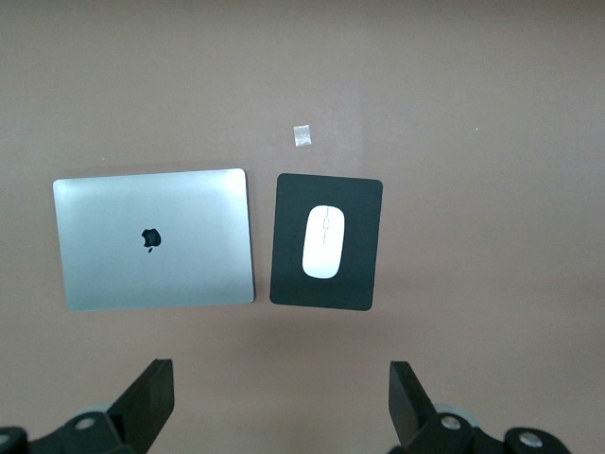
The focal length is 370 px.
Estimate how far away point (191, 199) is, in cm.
55.9
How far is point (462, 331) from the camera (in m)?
0.583
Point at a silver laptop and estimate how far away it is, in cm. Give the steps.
Pixel: (156, 240)
Edges: (60, 247), (250, 235)
Size in the image = sqrt((250 - 60)^2 + (247 - 235)^2) = 190 px
Physical size: about 30.1 cm
Depth = focal length * physical size / size in the image = 370 * 30.1 / 190 = 58.6 cm
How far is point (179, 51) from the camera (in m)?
0.549
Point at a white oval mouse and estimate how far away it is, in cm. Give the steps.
Pixel: (324, 234)
Edges: (319, 278), (328, 205)
Size in the image = sqrt((328 - 319)^2 + (278 - 205)^2) = 74 px
Physical size: about 11.5 cm
Depth = focal length * physical size / size in the image = 370 * 11.5 / 74 = 57.5 cm
